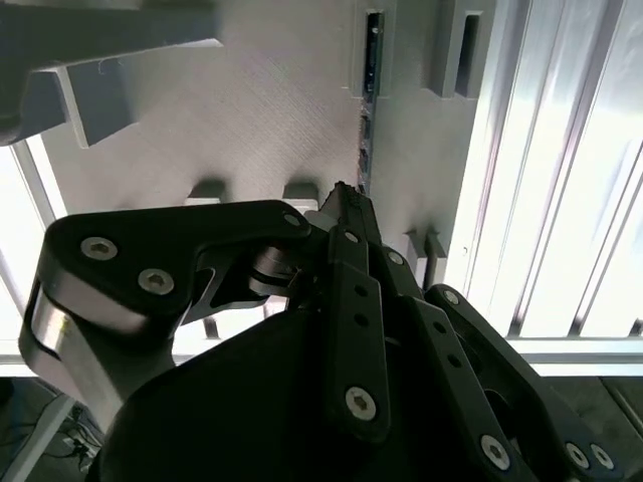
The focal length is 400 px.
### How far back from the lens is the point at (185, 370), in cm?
6.6 centimetres.

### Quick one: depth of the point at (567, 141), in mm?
195 millimetres.

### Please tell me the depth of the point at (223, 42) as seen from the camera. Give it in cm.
17.0 centimetres.

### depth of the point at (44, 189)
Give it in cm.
21.3 centimetres.

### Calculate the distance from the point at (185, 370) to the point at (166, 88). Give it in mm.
152 millimetres.

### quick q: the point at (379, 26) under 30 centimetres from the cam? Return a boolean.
True

